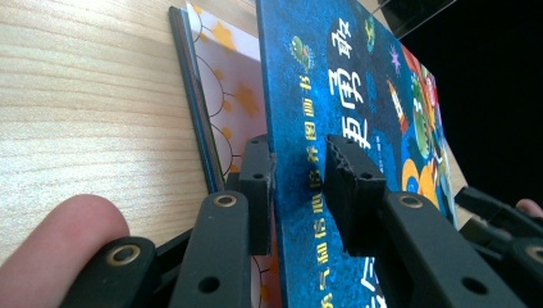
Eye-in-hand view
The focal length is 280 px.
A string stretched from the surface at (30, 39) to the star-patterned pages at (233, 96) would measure nine centimetres.
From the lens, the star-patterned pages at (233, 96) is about fifteen centimetres away.
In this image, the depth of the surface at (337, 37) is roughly sixteen centimetres.
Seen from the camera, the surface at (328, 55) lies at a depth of fourteen centimetres.
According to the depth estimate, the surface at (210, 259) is five centimetres from the camera.
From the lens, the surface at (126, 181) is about ten centimetres away.
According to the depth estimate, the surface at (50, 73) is nine centimetres from the camera.
